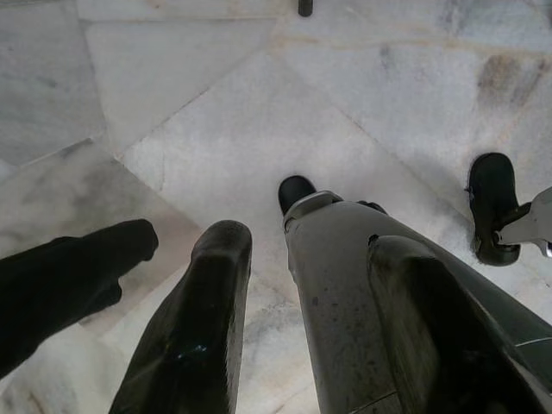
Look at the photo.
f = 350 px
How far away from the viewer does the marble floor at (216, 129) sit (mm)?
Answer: Its depth is about 624 mm.
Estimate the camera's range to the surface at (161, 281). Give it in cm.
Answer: Somewhere near 66.2 cm.
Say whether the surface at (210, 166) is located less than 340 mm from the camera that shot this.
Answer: No.
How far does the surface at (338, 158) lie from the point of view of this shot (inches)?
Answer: I'd say 24.6 in.
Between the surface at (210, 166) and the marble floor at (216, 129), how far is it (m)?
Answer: roughly 0.065 m
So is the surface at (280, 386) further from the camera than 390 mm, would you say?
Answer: Yes.
